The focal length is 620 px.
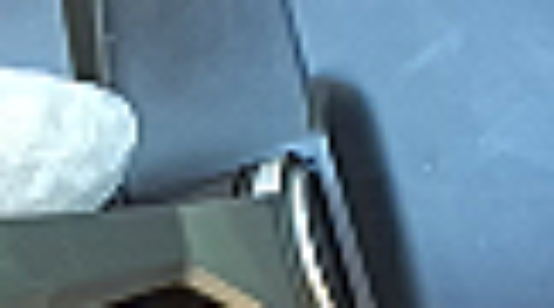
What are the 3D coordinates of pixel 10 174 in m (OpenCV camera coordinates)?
(-0.111, 0.009, 0.255)

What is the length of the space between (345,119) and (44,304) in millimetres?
268

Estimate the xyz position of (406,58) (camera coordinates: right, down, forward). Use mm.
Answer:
(82, -61, 402)

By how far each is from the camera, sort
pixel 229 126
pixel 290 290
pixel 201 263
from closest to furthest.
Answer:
pixel 201 263
pixel 290 290
pixel 229 126

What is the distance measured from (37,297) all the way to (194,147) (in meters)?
0.317

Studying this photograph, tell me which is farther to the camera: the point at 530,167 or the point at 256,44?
the point at 256,44

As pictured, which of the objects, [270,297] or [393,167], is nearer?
[270,297]

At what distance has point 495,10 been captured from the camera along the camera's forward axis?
0.389m

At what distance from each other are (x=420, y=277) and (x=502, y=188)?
2.78 inches

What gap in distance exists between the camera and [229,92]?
1.572 ft

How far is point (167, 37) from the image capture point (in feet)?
1.741

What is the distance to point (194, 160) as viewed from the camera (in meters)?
0.474

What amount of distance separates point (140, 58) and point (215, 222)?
29.9 centimetres

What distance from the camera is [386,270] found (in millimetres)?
369

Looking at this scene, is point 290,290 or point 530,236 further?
point 530,236

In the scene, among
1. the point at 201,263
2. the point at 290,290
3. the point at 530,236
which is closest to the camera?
the point at 201,263

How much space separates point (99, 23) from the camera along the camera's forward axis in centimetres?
56.7

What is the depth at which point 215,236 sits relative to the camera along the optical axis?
272mm

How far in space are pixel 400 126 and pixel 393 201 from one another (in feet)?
0.158

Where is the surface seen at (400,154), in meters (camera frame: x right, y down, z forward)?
(0.076, 0.000, 0.386)

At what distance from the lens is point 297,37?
44.2 cm

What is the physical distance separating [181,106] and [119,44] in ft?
0.330

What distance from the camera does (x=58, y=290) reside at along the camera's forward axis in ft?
0.568
